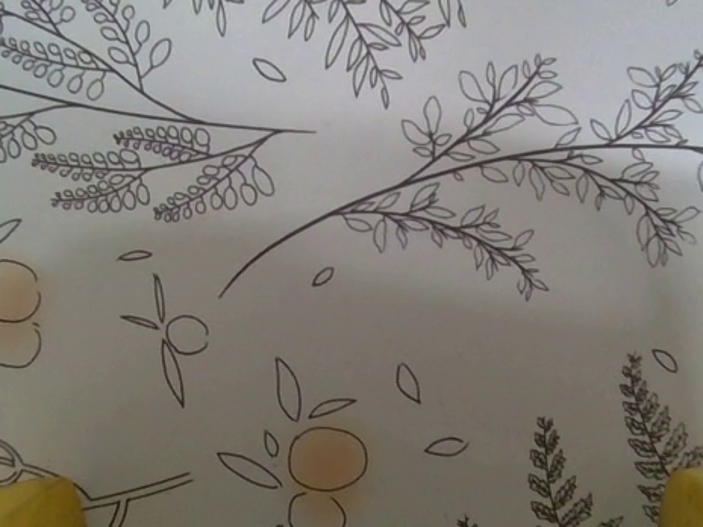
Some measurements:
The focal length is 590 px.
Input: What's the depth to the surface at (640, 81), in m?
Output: 0.096 m
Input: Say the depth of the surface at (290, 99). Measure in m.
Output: 0.095 m
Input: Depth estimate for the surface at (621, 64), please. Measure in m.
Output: 0.096 m
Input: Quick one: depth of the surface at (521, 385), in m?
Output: 0.096 m
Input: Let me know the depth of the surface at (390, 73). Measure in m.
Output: 0.095 m
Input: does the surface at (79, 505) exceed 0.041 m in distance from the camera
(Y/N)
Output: Y
